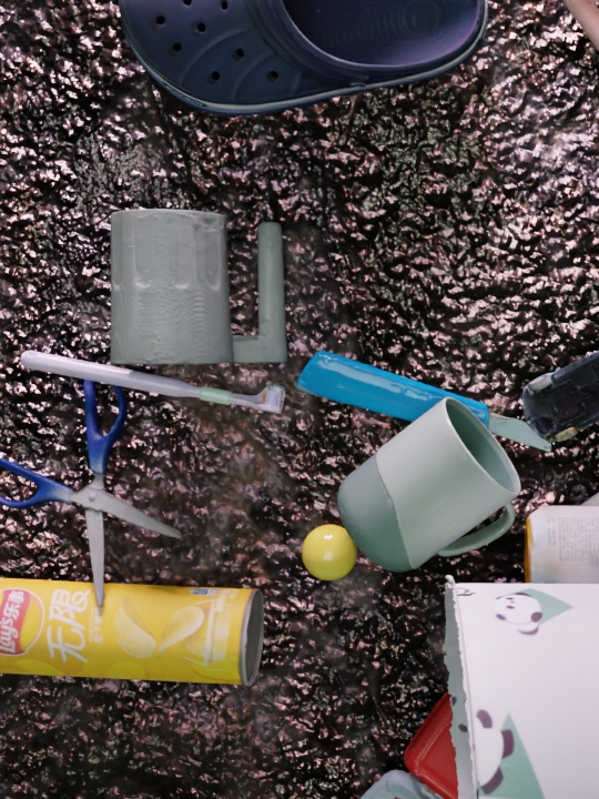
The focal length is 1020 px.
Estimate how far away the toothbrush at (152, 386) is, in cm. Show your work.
Edge pixels: (19, 358), (284, 399)
Real size parallel to the image plane ≈ 19.3 cm
Size in pixels = √((284 - 19)² + (399 - 358)²) = 268 px
Depth = focal length · real size / size in pixels = 1020 · 19.3 / 268 = 73.5 cm
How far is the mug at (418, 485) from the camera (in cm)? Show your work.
Edge pixels: (360, 552), (498, 441)
Real size parallel to the image plane ≈ 12.4 cm
Size in pixels = √((498 - 360)² + (552 - 441)²) = 177 px
Depth = focal length · real size / size in pixels = 1020 · 12.4 / 177 = 71.5 cm
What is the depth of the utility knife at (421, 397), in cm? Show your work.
Edge pixels: (304, 367), (551, 449)
Real size parallel to the image plane ≈ 18.8 cm
Size in pixels = √((551 - 304)² + (449 - 367)²) = 260 px
Depth = focal length · real size / size in pixels = 1020 · 18.8 / 260 = 73.8 cm
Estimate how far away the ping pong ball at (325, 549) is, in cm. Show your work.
Edge pixels: (329, 524), (329, 581)
Real size parallel to the image plane ≈ 4.2 cm
Size in pixels = 581 - 524 = 57 px
Depth = focal length · real size / size in pixels = 1020 · 4.2 / 57 = 75.2 cm
